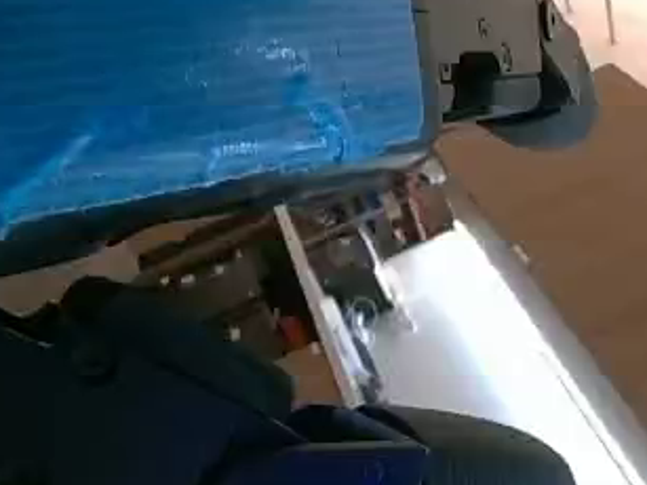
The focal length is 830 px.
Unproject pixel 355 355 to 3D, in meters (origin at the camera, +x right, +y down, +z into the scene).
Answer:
(0.116, 0.408, 2.977)

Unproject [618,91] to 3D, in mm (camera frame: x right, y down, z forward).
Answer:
(1210, -622, 3324)

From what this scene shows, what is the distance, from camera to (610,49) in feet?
13.678

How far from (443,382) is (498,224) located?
622 mm

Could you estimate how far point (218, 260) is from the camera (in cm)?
344.5

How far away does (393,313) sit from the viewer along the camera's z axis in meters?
3.194

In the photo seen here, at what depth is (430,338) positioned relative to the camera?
3.002m

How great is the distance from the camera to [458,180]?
332.7 cm

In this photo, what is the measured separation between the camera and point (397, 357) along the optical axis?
2992 millimetres

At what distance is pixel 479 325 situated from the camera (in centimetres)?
295.1

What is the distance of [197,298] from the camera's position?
331.4cm

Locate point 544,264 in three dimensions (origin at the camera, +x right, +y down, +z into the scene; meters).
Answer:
(0.746, 0.073, 2.729)

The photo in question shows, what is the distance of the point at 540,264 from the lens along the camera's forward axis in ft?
8.965
